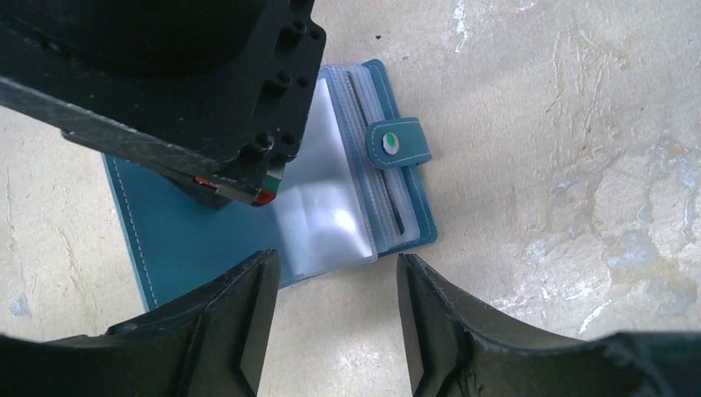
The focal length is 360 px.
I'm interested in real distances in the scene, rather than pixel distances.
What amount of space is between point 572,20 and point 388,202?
0.134 m

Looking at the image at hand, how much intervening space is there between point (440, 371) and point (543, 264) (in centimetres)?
13.1

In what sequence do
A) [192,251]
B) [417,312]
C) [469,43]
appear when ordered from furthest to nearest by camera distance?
[469,43] > [192,251] > [417,312]

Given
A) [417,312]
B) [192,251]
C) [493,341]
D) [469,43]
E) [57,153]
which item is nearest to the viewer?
[493,341]

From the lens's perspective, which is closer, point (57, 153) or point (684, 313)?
point (684, 313)

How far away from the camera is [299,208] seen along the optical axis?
179 mm

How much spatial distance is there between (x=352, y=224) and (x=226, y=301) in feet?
0.289

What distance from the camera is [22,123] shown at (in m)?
0.240

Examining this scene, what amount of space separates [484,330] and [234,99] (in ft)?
0.241

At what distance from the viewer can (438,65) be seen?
0.634 feet

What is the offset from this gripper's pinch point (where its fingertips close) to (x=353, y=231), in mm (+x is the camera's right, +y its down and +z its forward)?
(6, -9, 23)

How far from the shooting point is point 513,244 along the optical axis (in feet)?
0.616

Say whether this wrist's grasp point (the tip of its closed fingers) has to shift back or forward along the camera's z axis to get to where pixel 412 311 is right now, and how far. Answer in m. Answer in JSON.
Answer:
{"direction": "back", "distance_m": 0.033}

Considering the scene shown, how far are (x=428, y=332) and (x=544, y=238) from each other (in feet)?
0.405

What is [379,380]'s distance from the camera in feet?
0.660

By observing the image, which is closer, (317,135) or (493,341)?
(493,341)

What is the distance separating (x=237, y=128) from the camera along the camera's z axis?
3.15 inches

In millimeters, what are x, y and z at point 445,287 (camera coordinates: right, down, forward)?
(26, 25, 101)

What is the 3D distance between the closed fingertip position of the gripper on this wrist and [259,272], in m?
0.039

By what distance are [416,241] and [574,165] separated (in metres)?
0.090

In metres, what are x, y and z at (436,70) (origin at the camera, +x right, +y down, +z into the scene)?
(0.044, -0.070, 0.193)

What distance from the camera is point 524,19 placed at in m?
0.186

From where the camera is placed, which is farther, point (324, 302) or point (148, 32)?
point (324, 302)

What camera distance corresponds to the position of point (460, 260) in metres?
0.193

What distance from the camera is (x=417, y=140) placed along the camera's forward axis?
169 mm

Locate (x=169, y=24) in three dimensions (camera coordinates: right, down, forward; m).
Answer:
(-0.033, -0.031, 0.062)

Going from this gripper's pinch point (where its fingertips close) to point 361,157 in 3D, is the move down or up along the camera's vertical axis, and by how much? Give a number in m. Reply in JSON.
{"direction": "up", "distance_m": 0.045}
